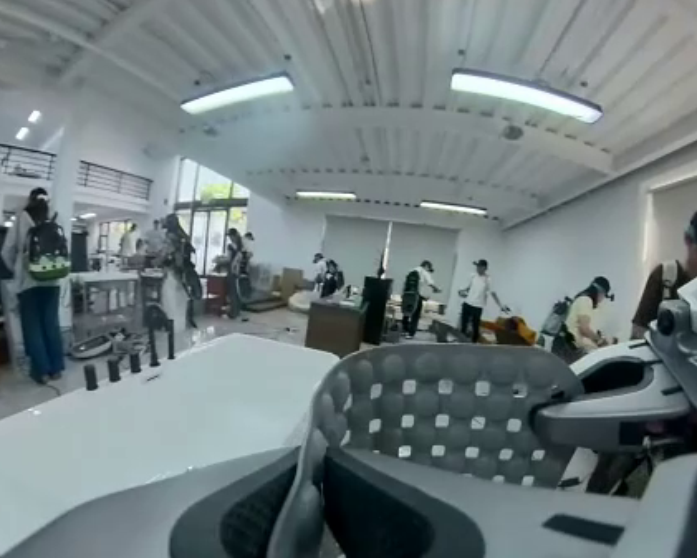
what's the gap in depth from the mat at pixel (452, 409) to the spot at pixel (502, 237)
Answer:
204.6 in.
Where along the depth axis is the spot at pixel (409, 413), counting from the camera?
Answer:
5.9 in.
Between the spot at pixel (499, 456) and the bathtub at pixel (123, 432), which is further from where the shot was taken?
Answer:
The bathtub at pixel (123, 432).
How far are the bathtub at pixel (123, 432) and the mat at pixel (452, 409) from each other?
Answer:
31.7 in.
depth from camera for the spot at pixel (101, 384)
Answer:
23.6 in.
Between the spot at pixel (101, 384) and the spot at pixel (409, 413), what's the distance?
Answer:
42.5 in.
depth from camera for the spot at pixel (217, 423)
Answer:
24.2 in.
